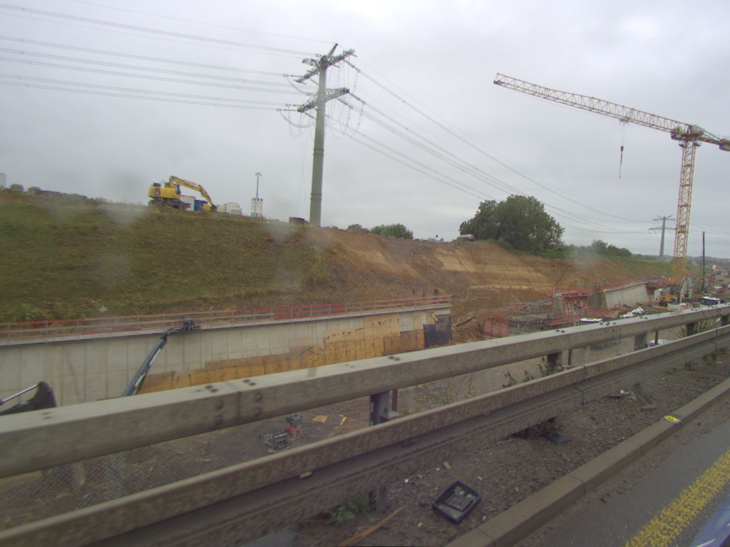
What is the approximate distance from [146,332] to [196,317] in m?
3.69

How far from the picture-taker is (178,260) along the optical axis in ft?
146

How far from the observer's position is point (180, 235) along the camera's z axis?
158 feet

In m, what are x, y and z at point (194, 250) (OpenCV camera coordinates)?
(-17.32, -2.28, 46.80)

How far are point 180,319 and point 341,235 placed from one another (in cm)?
4148

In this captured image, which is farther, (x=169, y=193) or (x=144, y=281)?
(x=169, y=193)

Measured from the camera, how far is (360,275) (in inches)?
2168

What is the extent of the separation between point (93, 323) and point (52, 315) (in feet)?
8.69

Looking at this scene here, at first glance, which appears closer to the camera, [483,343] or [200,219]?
[200,219]

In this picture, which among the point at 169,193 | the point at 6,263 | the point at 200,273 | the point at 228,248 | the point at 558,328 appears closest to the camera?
the point at 6,263

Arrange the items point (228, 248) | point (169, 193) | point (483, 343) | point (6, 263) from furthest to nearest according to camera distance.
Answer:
point (483, 343)
point (169, 193)
point (228, 248)
point (6, 263)

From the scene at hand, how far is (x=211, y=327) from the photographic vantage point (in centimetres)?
3758

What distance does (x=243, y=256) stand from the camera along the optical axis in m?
49.3

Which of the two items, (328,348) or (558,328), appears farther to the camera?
(558,328)

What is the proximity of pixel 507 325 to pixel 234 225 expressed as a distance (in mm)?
37448

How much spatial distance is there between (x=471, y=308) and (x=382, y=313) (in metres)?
31.9

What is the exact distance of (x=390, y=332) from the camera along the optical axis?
49224 millimetres

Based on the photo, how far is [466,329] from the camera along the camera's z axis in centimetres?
6508

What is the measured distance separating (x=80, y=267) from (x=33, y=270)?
3.13 metres

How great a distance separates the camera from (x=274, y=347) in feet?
134

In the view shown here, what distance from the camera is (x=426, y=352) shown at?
50504 mm

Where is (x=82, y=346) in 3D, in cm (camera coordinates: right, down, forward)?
(-1970, 489, 3253)

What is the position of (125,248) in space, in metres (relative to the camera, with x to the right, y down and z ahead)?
(-22.29, -2.27, 43.20)
